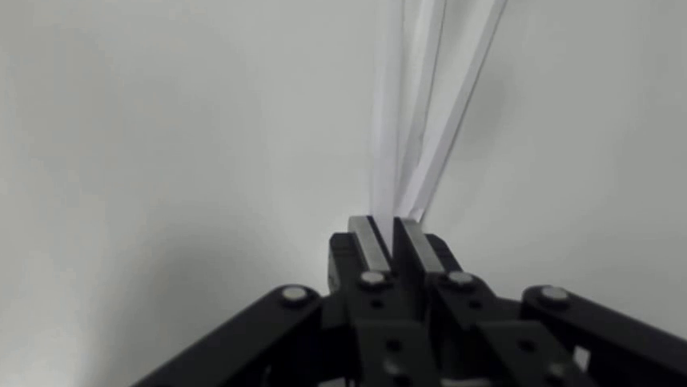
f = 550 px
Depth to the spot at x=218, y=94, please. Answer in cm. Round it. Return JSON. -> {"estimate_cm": 20}
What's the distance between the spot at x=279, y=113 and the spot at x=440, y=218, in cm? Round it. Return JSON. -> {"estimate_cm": 8}
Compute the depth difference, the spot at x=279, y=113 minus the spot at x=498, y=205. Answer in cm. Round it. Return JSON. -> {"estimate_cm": -3}
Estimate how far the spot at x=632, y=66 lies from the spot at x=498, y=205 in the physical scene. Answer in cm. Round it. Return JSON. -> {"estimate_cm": 7}
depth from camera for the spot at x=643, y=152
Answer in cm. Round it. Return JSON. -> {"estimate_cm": 24}
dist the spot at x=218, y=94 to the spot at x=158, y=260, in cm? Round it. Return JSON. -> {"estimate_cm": 7}
